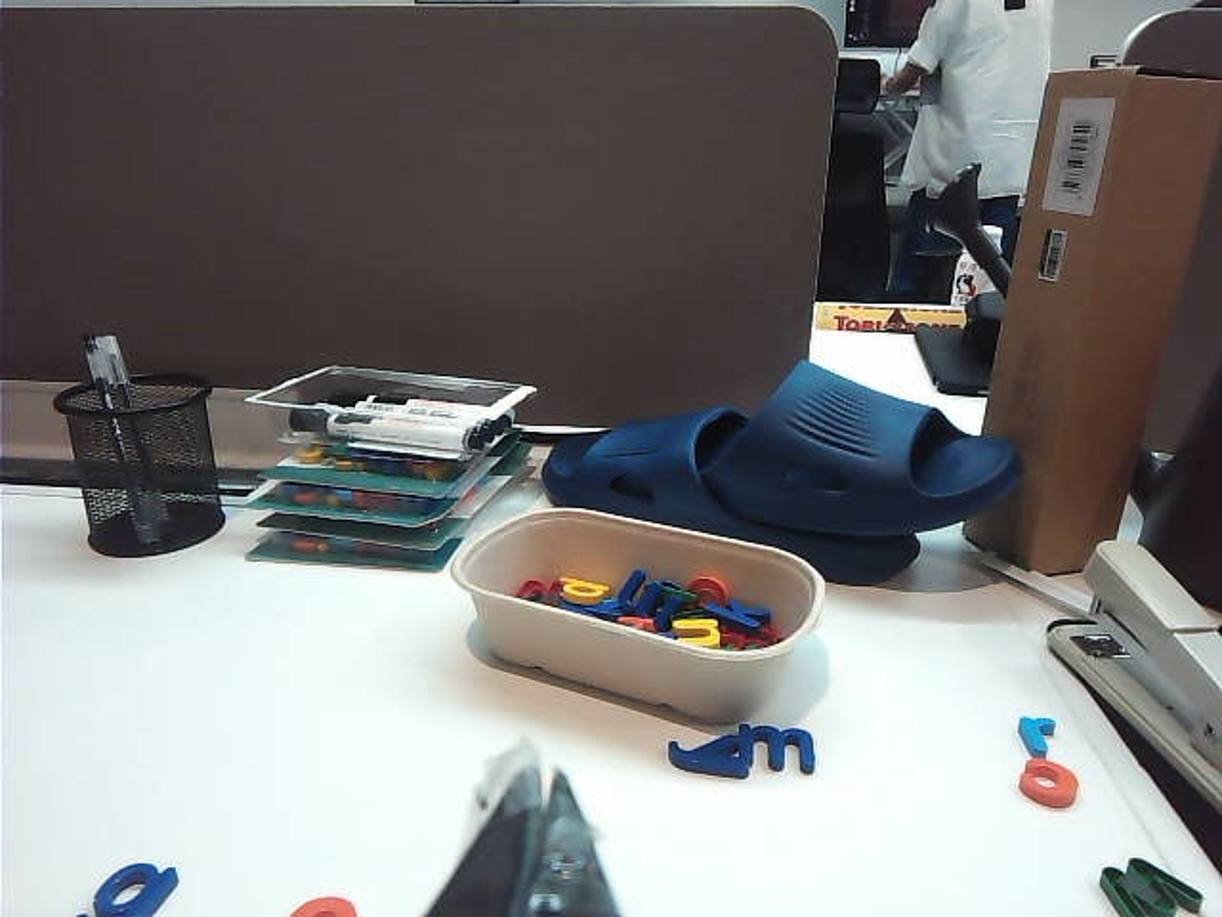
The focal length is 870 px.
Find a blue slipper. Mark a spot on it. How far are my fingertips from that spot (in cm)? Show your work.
Where the fingertips would meet: at (540, 794), depth ≈ 9.6 cm
Blue slipper: at (837, 457), depth ≈ 51.8 cm
Forward = object depth - fingertip depth = 51.8 - 9.6 = 42.2 cm
Right of the fingertips ≈ 13.7 cm
Down from the fingertips ≈ -3.6 cm
Distance = √(forward² + right² + down²) = √(42.2² + 13.7² + (-3.6)²) = 44.5 cm
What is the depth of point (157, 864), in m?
0.33
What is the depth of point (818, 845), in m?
0.34
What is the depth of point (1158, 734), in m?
0.39
